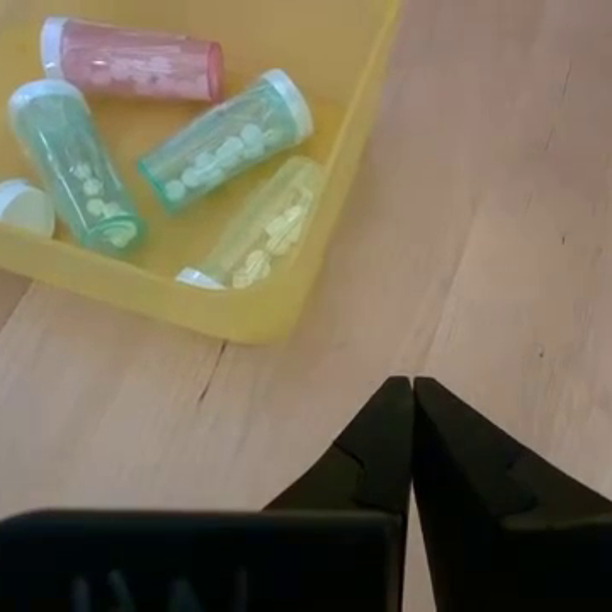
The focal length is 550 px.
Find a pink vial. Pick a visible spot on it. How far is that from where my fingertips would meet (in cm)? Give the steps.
Where the fingertips would meet: pixel (411, 407), depth ≈ 11.0 cm
Pink vial: pixel (135, 62), depth ≈ 20.8 cm
Ahead = object depth − fingertip depth = 20.8 − 11.0 = 9.8 cm
Right of the fingertips ≈ -9.6 cm
Down from the fingertips ≈ -11.4 cm
Straight-line distance = √(ahead² + right² + down²) = √(9.8² + (-9.6)² + (-11.4)²) = 17.8 cm
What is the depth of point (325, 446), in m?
0.183
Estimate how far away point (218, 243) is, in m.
0.206
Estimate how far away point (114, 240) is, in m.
0.194
